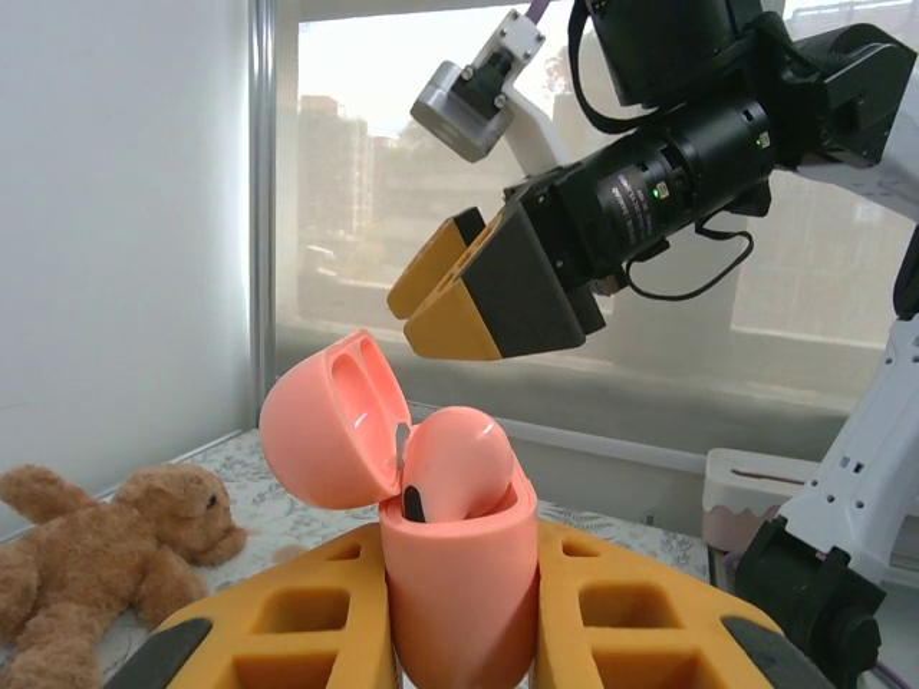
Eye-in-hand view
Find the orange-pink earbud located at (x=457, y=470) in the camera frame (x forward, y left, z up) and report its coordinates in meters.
0.074, -0.001, -0.016

